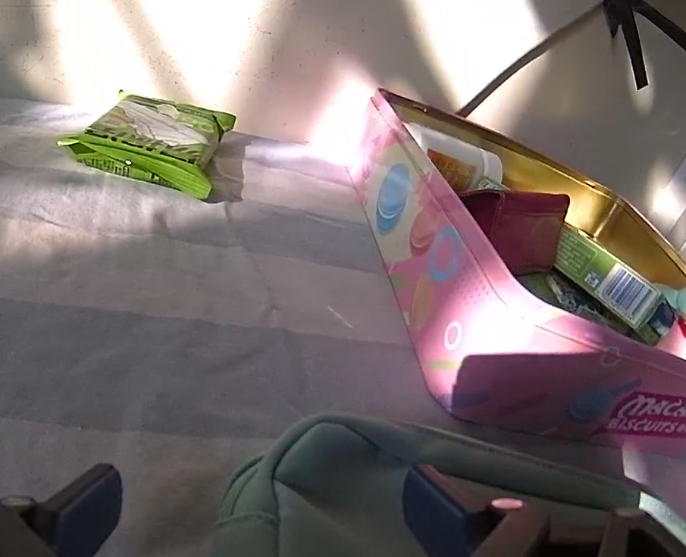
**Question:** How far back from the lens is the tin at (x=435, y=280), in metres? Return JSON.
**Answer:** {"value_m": 0.290}

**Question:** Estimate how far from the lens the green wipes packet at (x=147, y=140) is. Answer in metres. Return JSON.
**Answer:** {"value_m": 0.313}

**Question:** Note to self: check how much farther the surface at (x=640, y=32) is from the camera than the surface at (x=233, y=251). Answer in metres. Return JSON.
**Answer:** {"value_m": 0.211}

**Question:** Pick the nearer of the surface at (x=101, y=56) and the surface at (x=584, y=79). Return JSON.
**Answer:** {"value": "surface at (x=101, y=56)"}

